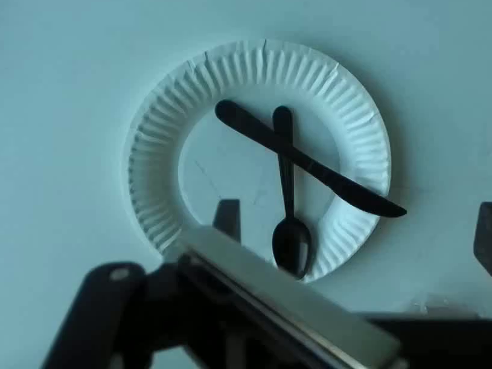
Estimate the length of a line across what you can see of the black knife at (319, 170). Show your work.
True size ≈ 18.1 cm
Opposite edges: (215, 105), (394, 217)
Apparent size = √((394 - 215)² + (217 - 105)²) = 211 px
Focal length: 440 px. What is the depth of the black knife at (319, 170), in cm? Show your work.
Depth = focal length × true size / apparent size = 440 × 18.1 / 211 = 37.7 cm
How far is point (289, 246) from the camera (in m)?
0.397
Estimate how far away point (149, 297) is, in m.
0.104
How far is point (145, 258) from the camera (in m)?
0.399
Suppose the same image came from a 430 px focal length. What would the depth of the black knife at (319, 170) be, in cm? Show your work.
Depth = focal length × true size / apparent size = 430 × 18.1 / 211 = 36.9 cm
